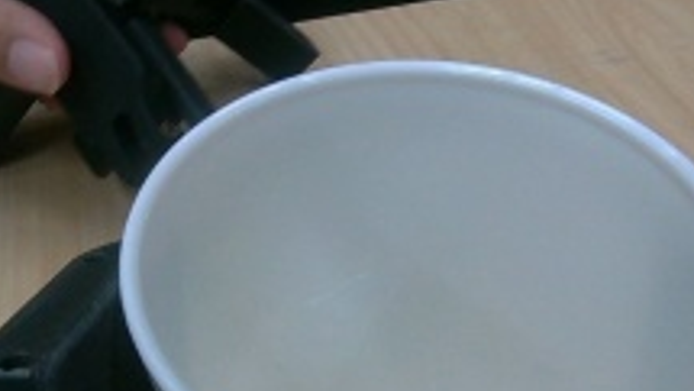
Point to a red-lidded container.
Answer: The camera can't see the red-lidded container from here.
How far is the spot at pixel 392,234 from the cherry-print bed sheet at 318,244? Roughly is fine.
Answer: I can't find the cherry-print bed sheet in this picture.
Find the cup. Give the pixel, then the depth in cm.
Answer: 437,347, 14 cm
